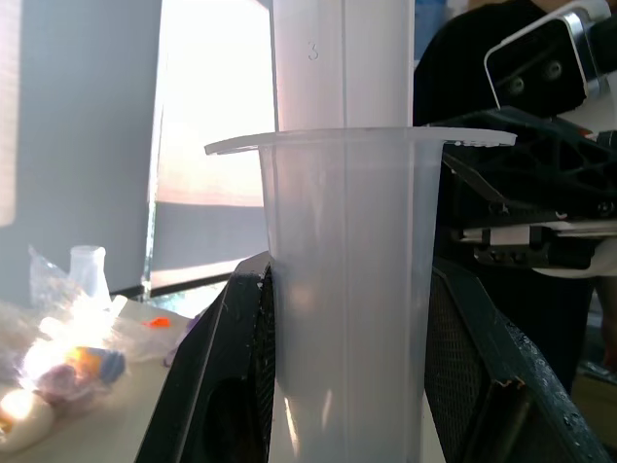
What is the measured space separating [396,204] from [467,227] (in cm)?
11.7

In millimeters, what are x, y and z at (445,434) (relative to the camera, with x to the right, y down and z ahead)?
(25, 38, 70)

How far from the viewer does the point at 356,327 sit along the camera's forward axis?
7.7 centimetres

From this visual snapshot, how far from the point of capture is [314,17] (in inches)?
2.78

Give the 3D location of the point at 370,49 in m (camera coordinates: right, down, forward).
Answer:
(0.011, -0.034, 0.070)

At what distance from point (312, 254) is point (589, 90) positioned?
154 mm

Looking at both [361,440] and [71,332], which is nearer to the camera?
[361,440]

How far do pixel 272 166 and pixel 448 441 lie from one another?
0.199 ft

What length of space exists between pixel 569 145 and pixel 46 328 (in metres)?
0.502

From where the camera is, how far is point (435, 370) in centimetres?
7.7

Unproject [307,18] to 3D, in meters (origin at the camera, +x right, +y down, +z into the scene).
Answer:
(0.000, -0.040, 0.071)

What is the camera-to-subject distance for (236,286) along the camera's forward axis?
76 mm

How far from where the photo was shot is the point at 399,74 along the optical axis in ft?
0.236

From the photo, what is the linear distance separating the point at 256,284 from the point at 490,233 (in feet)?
0.434

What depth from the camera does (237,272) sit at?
0.082 m

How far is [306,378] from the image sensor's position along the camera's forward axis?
0.269ft

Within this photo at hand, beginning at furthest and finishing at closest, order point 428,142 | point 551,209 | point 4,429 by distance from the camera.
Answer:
1. point 4,429
2. point 551,209
3. point 428,142

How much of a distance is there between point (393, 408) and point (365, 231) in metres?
0.041

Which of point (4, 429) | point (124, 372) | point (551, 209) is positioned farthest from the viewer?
point (124, 372)

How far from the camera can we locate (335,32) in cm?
7.1

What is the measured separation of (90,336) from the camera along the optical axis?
1.469 ft

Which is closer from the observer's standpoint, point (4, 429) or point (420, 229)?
point (420, 229)

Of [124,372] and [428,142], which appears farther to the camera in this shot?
[124,372]
